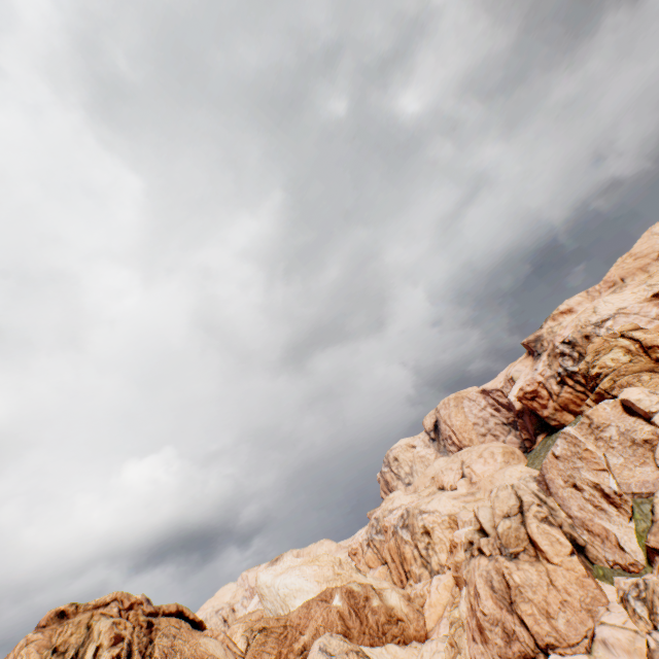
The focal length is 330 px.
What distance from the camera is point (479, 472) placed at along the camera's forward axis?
78.9m

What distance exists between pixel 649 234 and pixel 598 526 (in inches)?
3259

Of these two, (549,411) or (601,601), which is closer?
(601,601)

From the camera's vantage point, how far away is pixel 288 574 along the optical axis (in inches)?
2189

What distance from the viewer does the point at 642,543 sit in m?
20.5

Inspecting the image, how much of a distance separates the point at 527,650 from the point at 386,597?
33103 millimetres

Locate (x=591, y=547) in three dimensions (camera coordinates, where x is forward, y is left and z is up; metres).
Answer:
(22.30, -17.73, -14.74)

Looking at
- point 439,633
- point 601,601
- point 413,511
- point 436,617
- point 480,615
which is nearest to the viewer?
point 601,601

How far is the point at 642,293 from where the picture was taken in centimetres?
6531

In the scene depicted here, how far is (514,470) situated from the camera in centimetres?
6744

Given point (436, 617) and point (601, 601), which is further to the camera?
point (436, 617)

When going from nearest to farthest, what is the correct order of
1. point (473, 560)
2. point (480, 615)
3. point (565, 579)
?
point (565, 579), point (480, 615), point (473, 560)

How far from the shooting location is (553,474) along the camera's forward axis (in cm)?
2592

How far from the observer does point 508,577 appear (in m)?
23.8

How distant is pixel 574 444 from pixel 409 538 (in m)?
55.5

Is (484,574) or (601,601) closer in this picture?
(601,601)

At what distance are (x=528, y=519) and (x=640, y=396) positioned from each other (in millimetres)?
11914

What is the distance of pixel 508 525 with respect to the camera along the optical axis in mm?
25516

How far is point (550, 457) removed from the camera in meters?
26.4

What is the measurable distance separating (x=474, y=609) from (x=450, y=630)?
710cm

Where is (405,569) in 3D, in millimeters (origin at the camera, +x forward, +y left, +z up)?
(67250, -15446, -49071)

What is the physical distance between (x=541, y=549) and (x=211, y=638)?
39.1 metres

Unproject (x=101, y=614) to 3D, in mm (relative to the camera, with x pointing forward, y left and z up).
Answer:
(35156, 24335, -30377)
